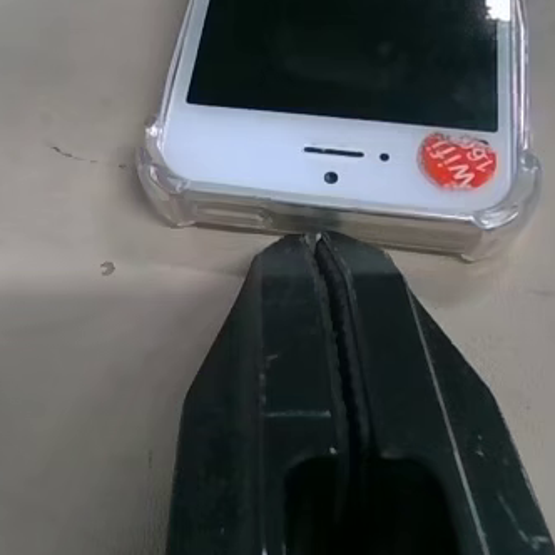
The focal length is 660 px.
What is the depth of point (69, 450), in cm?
8.6
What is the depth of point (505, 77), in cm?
10.7
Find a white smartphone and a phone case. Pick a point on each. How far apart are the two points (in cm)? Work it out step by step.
White smartphone: pixel (345, 86), depth ~ 10.9 cm
Phone case: pixel (478, 234), depth ~ 9.7 cm
Offset in the image plane ~ 3.0 cm
Depth offset = 10.9 - 9.7 = 1.2 cm
Distance = sqrt(offset in the image plane**2 + depth offset**2) = sqrt(3.0**2 + 1.2**2) = 3.2 cm
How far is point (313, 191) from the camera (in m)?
0.100
